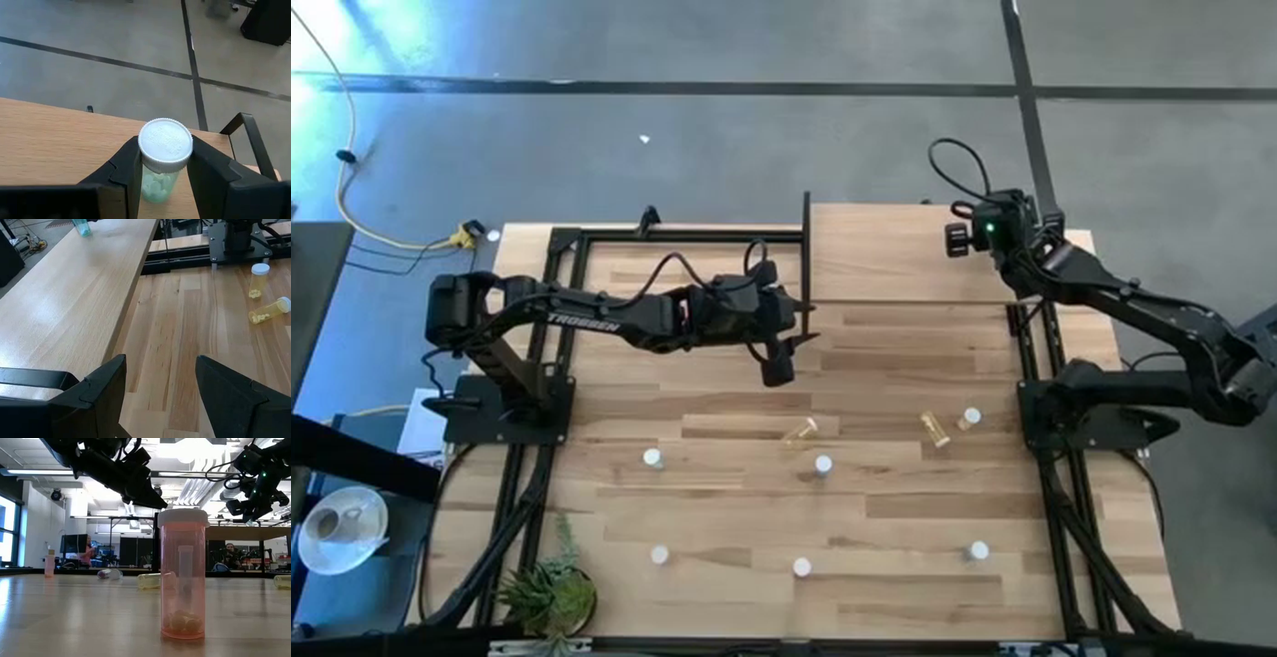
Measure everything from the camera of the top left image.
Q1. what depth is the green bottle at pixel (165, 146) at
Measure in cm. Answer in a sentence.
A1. Seen from the camera, the green bottle at pixel (165, 146) lies at a depth of 9.1 cm.

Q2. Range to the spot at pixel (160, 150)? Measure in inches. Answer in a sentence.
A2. Looking through the camera, the spot at pixel (160, 150) is about 3.5 in away.

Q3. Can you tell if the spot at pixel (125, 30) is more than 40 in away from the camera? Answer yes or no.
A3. Yes.

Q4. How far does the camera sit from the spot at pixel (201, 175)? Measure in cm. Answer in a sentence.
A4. Looking through the camera, the spot at pixel (201, 175) is about 7.9 cm away.

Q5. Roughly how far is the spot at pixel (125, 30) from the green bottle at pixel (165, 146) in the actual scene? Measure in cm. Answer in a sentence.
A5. The estimated distance from the green bottle at pixel (165, 146) to the spot at pixel (125, 30) is 222.9 cm.

